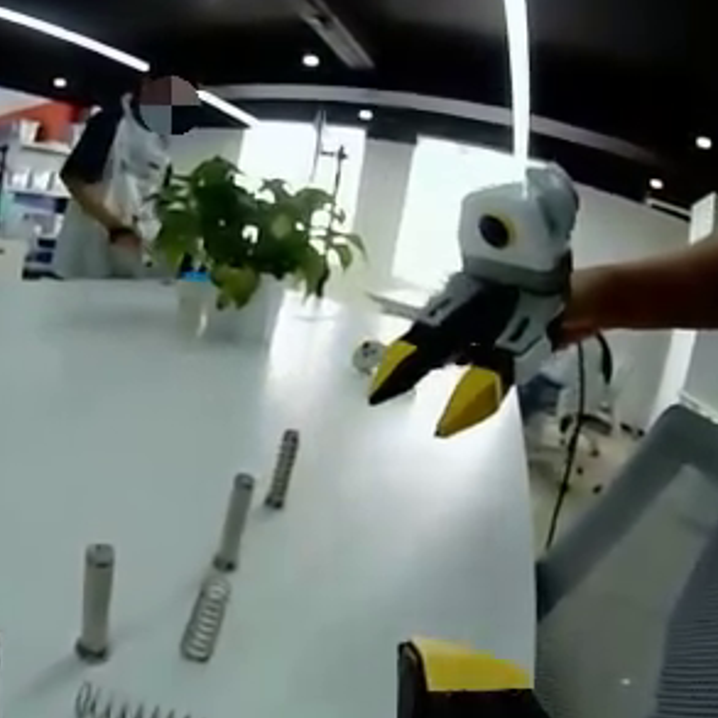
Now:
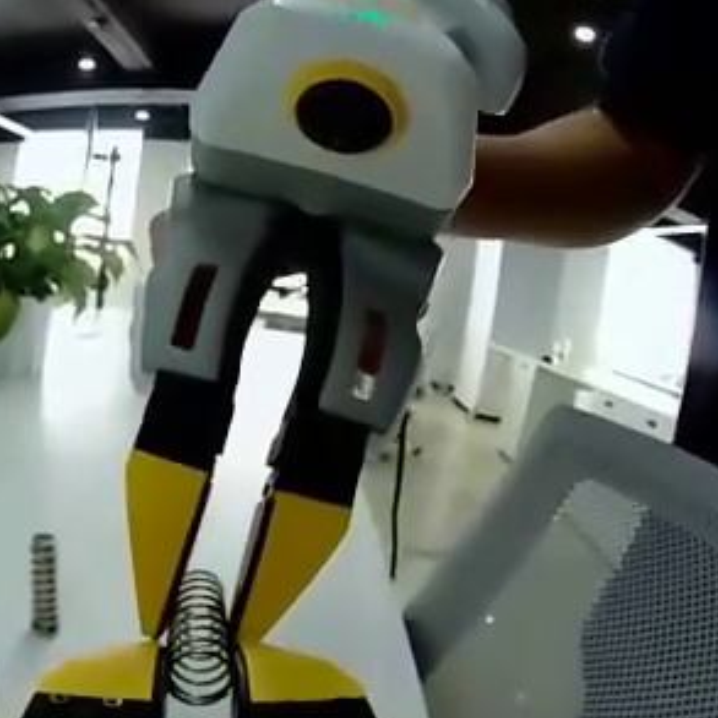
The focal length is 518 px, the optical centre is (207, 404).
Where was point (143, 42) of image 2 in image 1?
[365, 43]
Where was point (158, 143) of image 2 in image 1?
[378, 143]
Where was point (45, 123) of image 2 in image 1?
[270, 113]
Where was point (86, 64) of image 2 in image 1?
[310, 60]
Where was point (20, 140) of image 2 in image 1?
[246, 128]
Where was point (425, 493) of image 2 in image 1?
hidden
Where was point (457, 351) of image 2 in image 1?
[651, 397]
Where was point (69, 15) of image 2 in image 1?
[292, 12]
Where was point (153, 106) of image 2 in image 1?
[375, 106]
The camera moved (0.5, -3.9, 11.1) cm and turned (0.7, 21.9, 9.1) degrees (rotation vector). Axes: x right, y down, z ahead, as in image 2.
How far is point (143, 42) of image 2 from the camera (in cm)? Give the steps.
Same point in image 1: (365, 43)
Lens distortion: too large to triangulate
Depth ≈ 358.9 cm
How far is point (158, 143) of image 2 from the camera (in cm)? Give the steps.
Same point in image 1: (378, 143)
Lens distortion: too large to triangulate
Depth ≈ 461.6 cm
